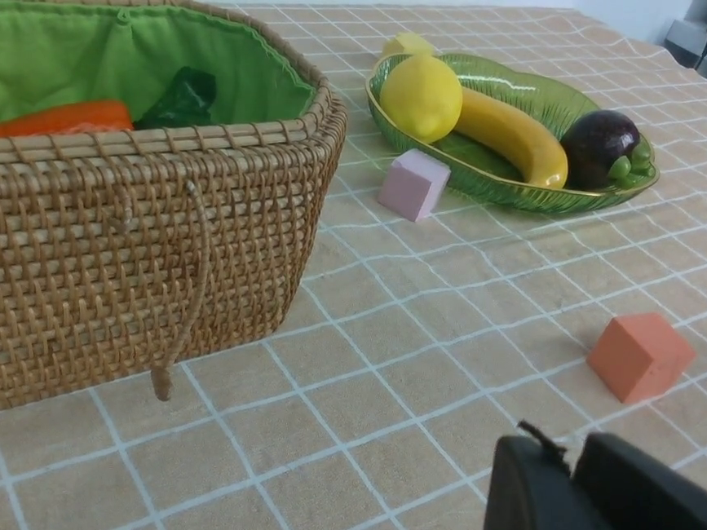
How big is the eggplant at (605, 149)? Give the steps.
Real size ≈ 6.5 cm
Edge pixels: (567, 154), (646, 144)
Size in the image = √((646 - 567)² + (154 - 144)²) = 80 px
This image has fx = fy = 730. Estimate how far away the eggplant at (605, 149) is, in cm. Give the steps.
Depth = focal length · real size / size in the image = 730 · 6.5 / 80 = 59.3 cm
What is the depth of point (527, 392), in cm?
42.3
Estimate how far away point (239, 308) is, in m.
0.377
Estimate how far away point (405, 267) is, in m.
0.502
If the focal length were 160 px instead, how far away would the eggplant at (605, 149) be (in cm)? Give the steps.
Depth = focal length · real size / size in the image = 160 · 6.5 / 80 = 13.0 cm
